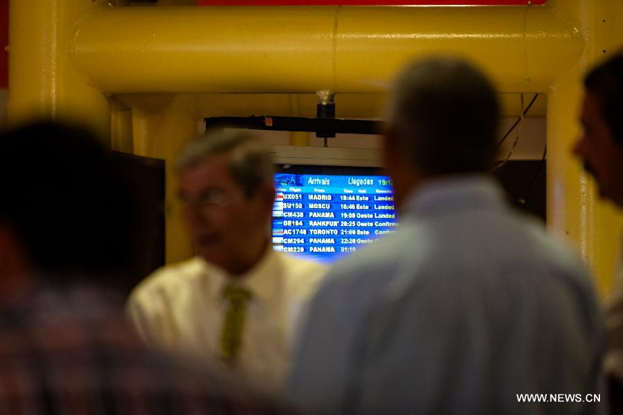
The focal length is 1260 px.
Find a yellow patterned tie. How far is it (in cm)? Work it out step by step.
Position in the image: (233, 321)
Endpoints: (228, 364), (237, 285)
Apparent size = √((237 − 228)² + (364 − 285)²) = 80 px
Actual size ≈ 22.6 cm
Distance = focal length × actual size ÷ apparent size = 1260 × 22.6 ÷ 80 = 355.9 cm
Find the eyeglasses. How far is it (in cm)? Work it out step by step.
Position in the image: (207, 200)
Endpoints: (181, 201), (233, 198)
Apparent size = √((233 − 181)² + (201 − 198)²) = 52 px
Actual size ≈ 15.2 cm
Distance = focal length × actual size ÷ apparent size = 1260 × 15.2 ÷ 52 = 368.3 cm
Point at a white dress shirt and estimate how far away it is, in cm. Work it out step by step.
Position in the image: (203, 310)
Endpoints: (129, 310), (302, 310)
Apparent size = 302 − 129 = 173 px
Actual size ≈ 50.1 cm
Distance = focal length × actual size ÷ apparent size = 1260 × 50.1 ÷ 173 = 364.9 cm
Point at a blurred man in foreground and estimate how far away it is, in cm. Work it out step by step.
Position in the image: (228, 267)
Endpoints: (226, 130), (230, 366)
Apparent size = √((230 − 226)² + (366 − 130)²) = 236 px
Actual size ≈ 68.5 cm
Distance = focal length × actual size ÷ apparent size = 1260 × 68.5 ÷ 236 = 365.7 cm
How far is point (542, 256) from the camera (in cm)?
286.5
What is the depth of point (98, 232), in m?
2.455
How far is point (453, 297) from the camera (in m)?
2.779
